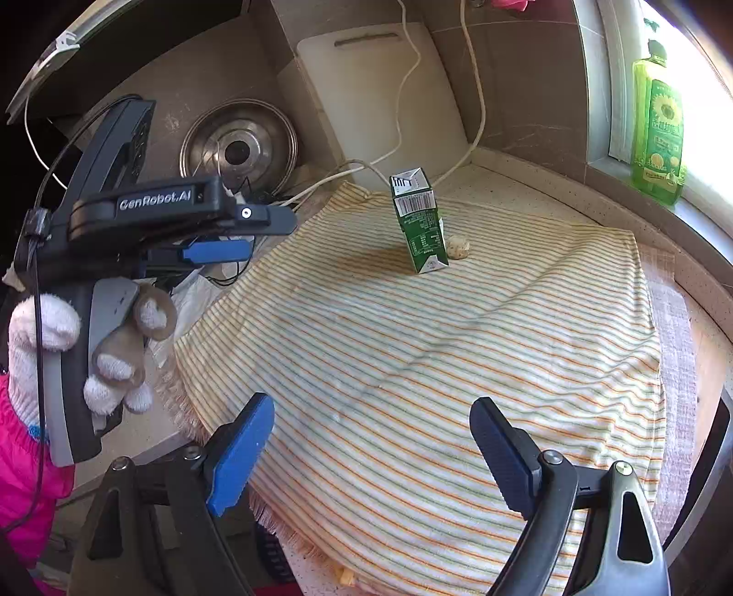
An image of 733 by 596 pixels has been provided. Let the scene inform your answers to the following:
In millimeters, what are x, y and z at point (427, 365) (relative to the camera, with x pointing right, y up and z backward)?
(49, -42, -234)

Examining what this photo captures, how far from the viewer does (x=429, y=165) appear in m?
0.501

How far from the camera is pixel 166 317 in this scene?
123 mm

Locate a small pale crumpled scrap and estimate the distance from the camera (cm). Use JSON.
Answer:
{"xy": [458, 247], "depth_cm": 31.5}

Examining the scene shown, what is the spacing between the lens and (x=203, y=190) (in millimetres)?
89

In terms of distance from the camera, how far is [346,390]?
0.247 metres

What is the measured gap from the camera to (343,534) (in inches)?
6.13

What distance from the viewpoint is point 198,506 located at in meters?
0.049

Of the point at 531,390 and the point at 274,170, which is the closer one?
the point at 531,390

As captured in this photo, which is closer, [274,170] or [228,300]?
[228,300]

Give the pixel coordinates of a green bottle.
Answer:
(659, 124)

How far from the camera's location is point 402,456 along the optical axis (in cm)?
18.7

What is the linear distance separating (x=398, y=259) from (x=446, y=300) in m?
0.095

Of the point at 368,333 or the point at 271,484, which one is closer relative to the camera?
the point at 271,484

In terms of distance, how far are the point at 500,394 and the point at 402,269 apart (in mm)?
195

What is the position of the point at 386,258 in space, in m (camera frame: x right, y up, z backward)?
(0.022, 0.075, -0.359)

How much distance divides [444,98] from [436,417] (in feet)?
1.886

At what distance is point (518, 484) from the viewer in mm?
65

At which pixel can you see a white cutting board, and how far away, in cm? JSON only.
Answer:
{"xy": [385, 100], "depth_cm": 39.7}

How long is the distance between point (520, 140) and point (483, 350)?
0.422 meters
